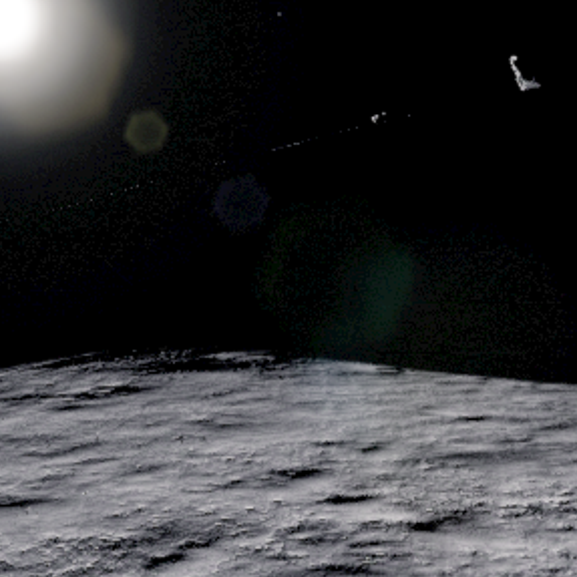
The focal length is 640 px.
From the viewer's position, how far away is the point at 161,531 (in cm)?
712

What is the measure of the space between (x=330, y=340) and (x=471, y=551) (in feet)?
43.5

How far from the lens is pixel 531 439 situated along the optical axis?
1018 cm

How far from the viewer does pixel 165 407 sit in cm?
1335

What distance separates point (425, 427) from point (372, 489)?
3027mm

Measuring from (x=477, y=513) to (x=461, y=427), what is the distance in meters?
3.67

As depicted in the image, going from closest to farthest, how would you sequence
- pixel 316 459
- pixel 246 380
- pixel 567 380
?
1. pixel 316 459
2. pixel 567 380
3. pixel 246 380

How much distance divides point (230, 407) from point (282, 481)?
15.0 feet

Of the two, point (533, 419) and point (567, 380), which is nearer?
point (533, 419)

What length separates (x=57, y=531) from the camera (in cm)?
721

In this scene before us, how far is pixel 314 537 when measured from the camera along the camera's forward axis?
6.86 meters

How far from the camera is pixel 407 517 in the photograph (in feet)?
24.0

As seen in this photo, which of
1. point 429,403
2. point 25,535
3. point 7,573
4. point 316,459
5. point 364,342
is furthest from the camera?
point 364,342

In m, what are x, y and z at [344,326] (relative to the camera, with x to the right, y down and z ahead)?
(1.61, 1.11, 21.77)

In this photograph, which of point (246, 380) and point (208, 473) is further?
point (246, 380)

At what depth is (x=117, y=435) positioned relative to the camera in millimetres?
11534

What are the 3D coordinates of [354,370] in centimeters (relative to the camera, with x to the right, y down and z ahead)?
(137, 179, 1586)

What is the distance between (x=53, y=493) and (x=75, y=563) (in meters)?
2.45

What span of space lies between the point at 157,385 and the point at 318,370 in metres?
3.80

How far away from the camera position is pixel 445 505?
7.65 metres

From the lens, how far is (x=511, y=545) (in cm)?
653

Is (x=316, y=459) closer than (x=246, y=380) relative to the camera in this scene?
Yes

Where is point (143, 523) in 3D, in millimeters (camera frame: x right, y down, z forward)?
(-1619, 2476, 7341)
